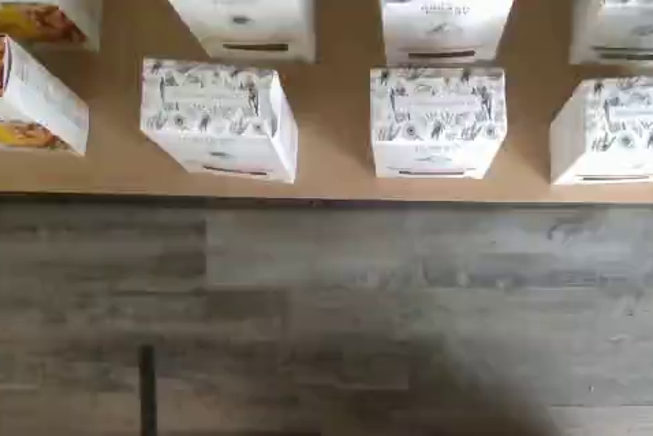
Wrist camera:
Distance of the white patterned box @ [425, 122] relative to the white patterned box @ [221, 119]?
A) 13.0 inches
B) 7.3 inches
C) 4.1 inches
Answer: B) 7.3 inches
